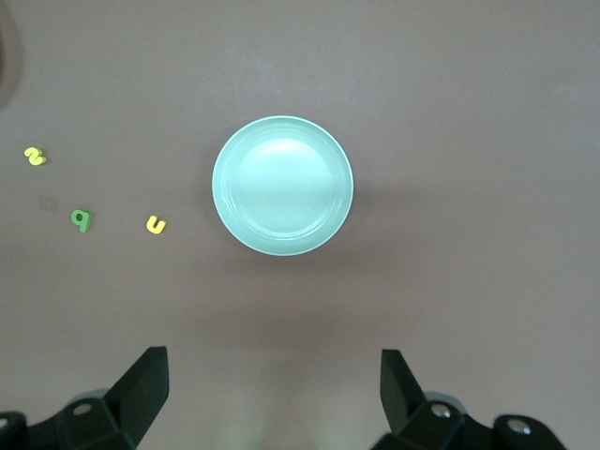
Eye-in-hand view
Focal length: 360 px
**Let me know whether the blue plate exceeds 320 millimeters in width. Answer yes or no.**
no

**Please tell me the depth of the blue plate as seen from the camera. Answer in mm. Answer in a sentence.**
It's roughly 530 millimeters from the lens.

